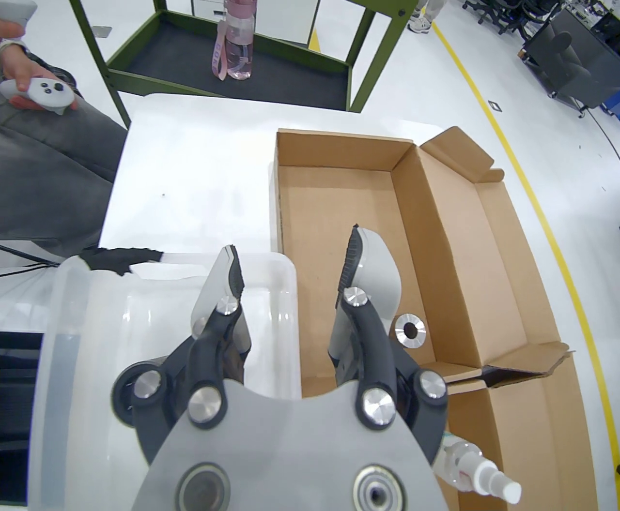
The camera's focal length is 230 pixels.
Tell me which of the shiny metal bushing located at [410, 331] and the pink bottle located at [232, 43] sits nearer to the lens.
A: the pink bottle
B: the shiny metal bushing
B
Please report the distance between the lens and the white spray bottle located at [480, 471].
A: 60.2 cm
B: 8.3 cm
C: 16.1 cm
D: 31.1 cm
C
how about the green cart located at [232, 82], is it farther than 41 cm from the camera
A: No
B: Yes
B
